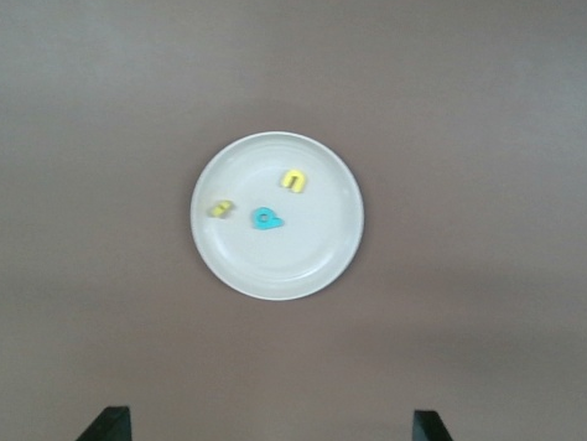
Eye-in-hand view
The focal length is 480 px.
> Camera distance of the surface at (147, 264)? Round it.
Somewhere near 24 inches.
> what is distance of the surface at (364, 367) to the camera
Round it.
The surface at (364, 367) sits about 24 inches away.
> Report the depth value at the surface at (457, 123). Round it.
22 inches or so.
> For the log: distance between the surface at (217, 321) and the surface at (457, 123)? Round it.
Roughly 15 inches in a straight line.
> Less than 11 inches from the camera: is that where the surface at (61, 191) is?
No.
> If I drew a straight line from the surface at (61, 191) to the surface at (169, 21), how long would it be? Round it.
Roughly 9 inches in a straight line.
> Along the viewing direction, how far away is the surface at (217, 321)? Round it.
Around 24 inches.
